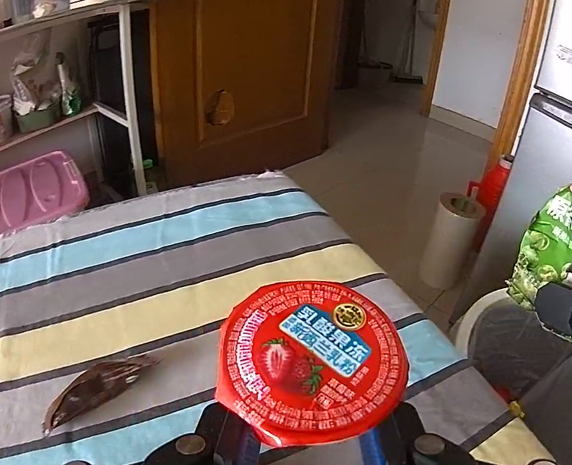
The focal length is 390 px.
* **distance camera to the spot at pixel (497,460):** 17.8 cm.
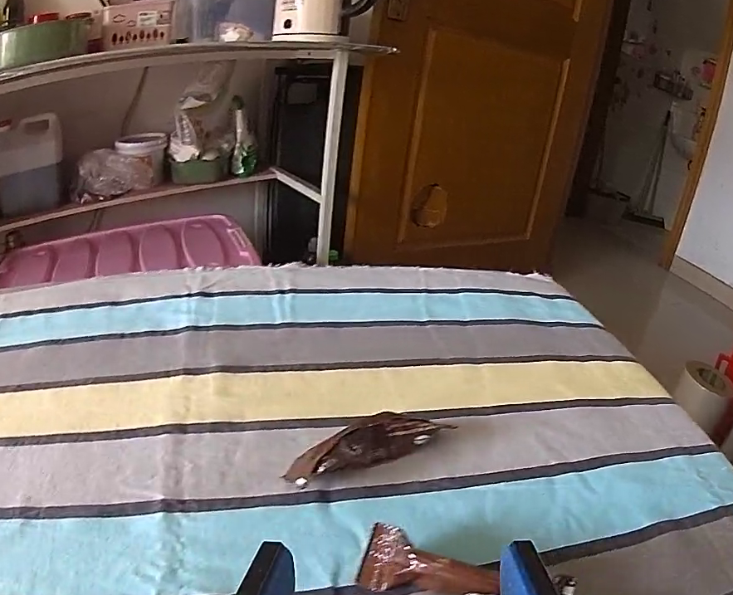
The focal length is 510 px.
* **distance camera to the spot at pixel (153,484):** 20.9 cm.
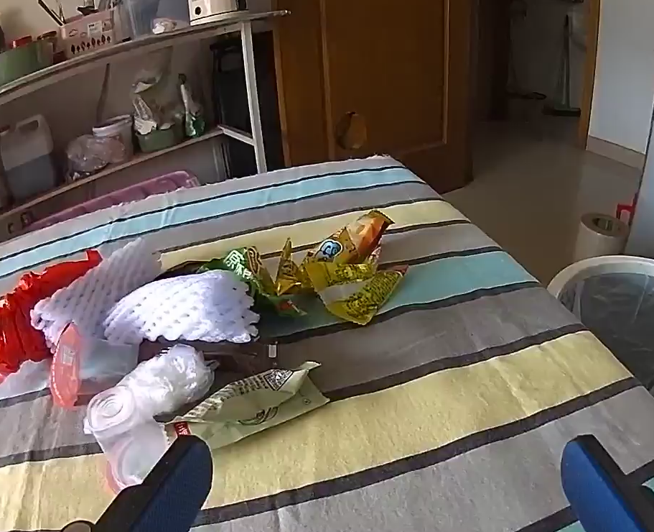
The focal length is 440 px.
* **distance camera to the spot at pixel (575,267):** 36.1 cm.
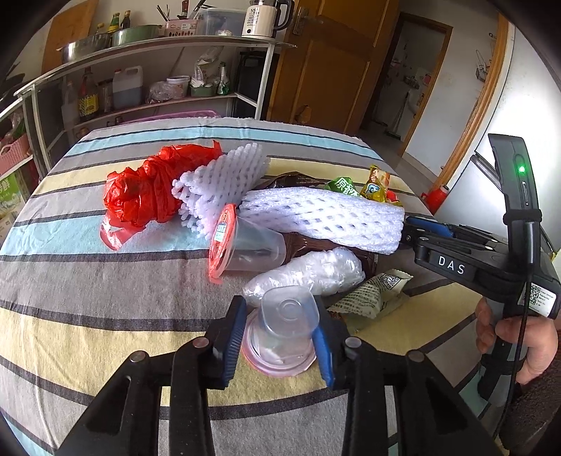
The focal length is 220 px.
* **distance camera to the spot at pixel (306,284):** 12.3 cm.
